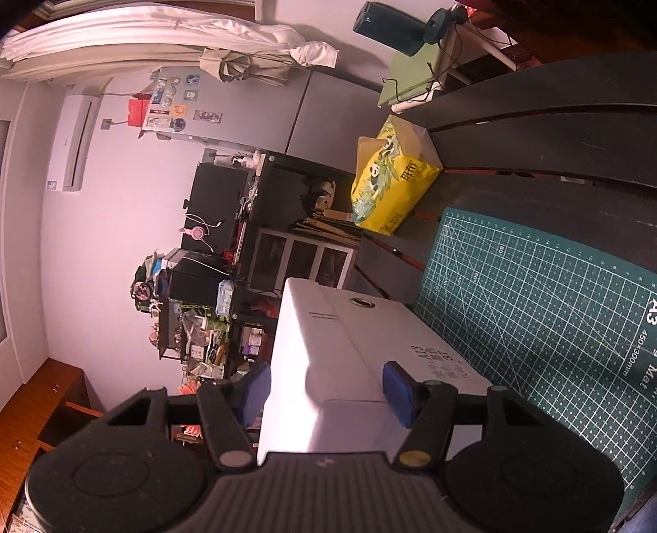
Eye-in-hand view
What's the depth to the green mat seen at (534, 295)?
It's roughly 17.7 cm from the lens.

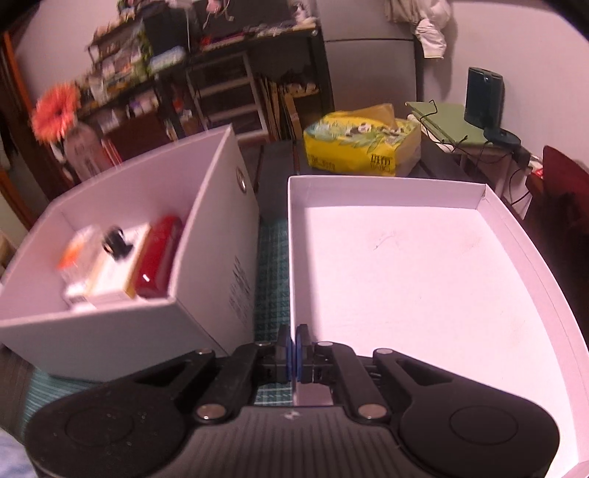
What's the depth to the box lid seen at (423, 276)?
It's roughly 19.7 cm from the lens.

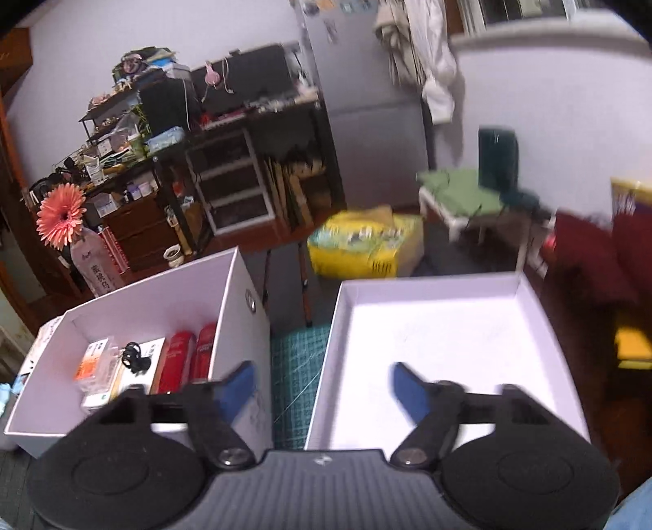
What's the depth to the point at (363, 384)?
It's roughly 27.4 cm from the lens.

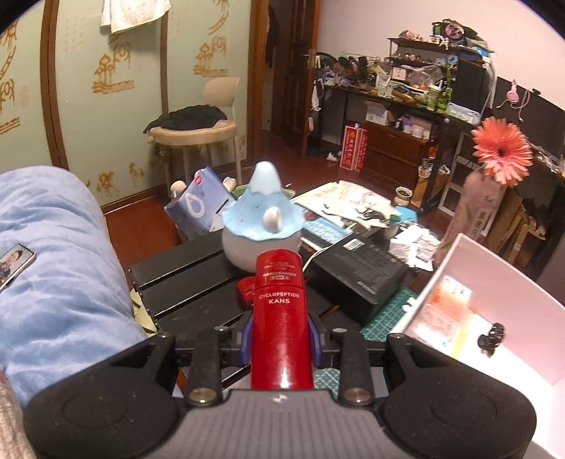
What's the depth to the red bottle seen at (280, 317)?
It's roughly 12.3 cm from the lens.

